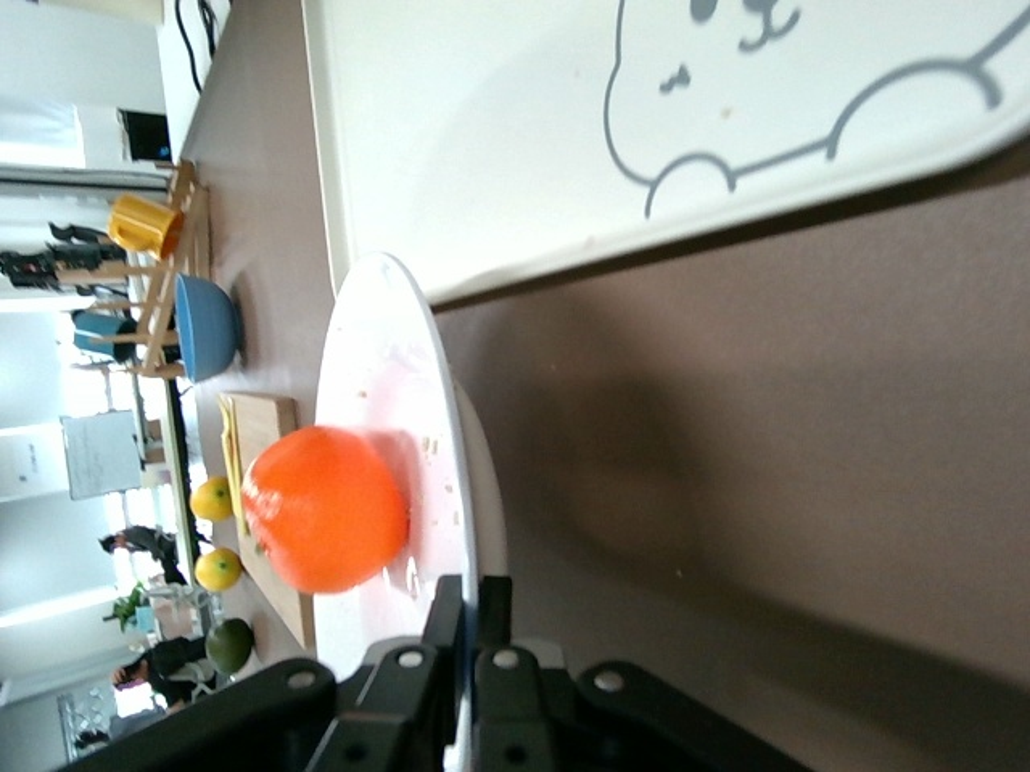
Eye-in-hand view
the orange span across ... 0.056 m
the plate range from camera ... 0.250 m
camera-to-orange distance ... 0.237 m
